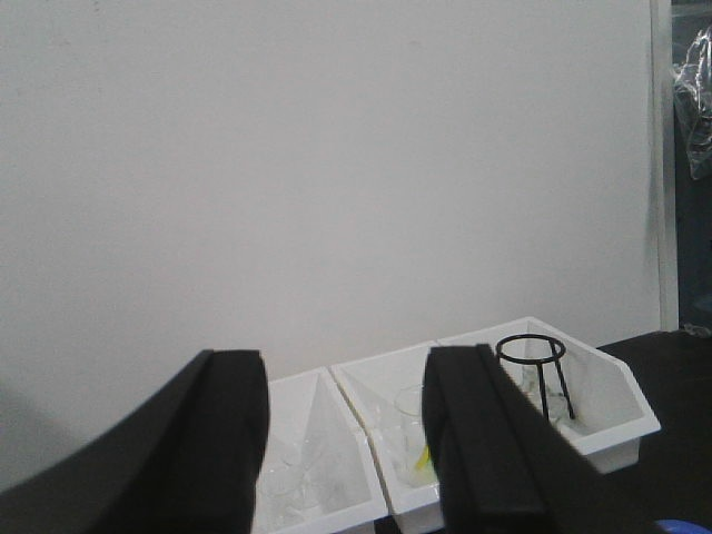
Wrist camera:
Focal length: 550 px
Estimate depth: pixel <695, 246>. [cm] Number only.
91.5
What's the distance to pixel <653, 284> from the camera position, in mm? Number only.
937
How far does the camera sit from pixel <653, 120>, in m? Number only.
0.868
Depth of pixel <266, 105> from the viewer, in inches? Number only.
28.2
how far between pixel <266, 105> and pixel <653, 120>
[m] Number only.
0.607
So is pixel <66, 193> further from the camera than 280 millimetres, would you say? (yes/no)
yes
